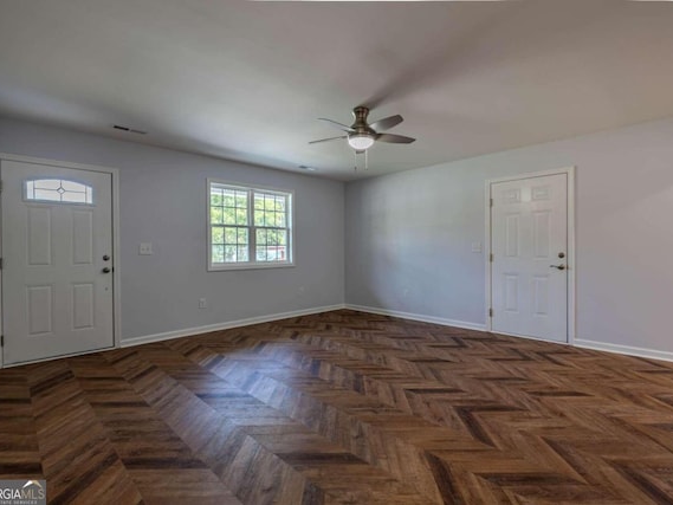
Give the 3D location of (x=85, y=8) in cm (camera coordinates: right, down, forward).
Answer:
(-132, -128, 193)

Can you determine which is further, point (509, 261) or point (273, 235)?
point (273, 235)

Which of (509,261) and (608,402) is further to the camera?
(509,261)

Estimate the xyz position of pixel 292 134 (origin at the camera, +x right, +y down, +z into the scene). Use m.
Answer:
(-0.47, -1.28, 3.89)

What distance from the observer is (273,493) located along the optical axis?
167 cm

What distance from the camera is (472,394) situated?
2.73 meters

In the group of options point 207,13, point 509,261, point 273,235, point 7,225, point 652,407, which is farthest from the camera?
point 273,235

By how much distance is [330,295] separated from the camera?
257 inches

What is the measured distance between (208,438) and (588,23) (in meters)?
3.27

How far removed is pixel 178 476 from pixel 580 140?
4.74 meters

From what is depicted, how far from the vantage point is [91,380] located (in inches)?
124

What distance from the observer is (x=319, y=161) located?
506 cm

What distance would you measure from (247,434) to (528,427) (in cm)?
175

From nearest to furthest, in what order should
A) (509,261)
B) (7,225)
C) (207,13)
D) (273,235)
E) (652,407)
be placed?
(207,13) → (652,407) → (7,225) → (509,261) → (273,235)

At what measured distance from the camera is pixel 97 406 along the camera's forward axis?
2.63m

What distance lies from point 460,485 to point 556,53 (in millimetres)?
2623

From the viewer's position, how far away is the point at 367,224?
20.7 feet

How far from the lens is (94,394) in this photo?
285cm

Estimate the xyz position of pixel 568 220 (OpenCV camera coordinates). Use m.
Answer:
(2.65, -0.37, 3.99)

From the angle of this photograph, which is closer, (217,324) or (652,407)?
(652,407)

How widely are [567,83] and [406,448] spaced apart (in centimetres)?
286

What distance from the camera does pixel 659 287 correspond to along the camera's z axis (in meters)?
3.44

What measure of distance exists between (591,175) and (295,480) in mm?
4147
